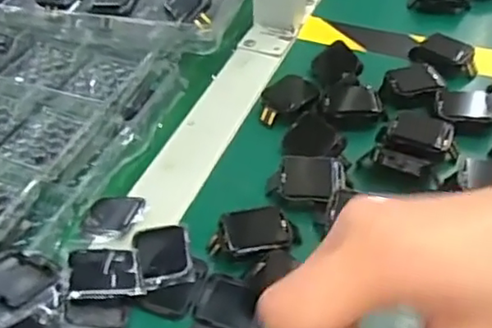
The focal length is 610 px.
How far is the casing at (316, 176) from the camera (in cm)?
38.4
